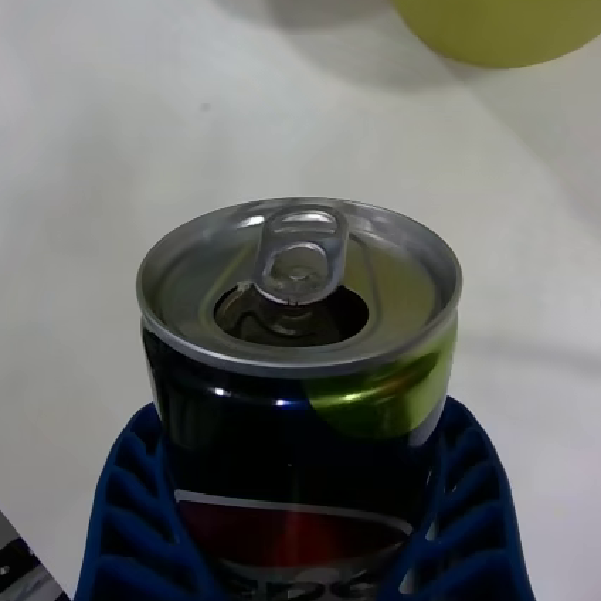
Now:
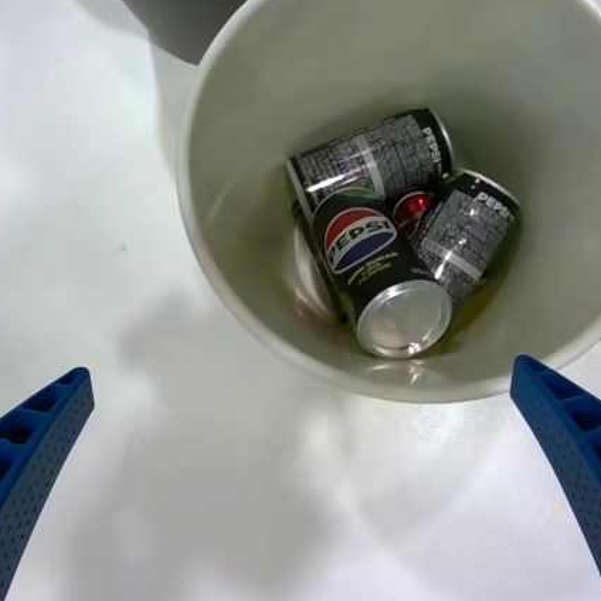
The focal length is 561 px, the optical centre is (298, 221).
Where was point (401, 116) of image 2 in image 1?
out of view
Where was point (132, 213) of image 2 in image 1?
[198, 71]
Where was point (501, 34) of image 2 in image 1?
out of view
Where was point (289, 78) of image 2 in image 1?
out of view
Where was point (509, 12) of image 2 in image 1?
out of view
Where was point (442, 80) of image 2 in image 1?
out of view
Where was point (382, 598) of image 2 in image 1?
out of view
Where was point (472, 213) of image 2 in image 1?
out of view
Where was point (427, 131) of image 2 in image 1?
out of view
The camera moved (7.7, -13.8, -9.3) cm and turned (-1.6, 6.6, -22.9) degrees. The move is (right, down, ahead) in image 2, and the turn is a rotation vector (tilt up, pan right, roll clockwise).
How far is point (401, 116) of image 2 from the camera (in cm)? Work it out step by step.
In image 1: out of view, so can't triangulate
Depth by eye ≈ 37.1 cm
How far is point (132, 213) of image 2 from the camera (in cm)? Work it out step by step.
In image 1: (198, 71)
Lens distortion: small
With the camera's turn undone = (198, 71) rotated by (1.6, -6.6, 22.9) degrees = (203, 10)
Shift in y = 10 - 213 = -203 px
Pixels from centre = 10 - 221 = -211 px
Depth = (focal length * move down - pixels from centre * move ahead) / shift = (561 * (-13.8) - (-211) * (-9.3)) / (-203) = (-7741.8 - 1962.3) / (-203) = -9704.1 / (-203) = 47.8 cm
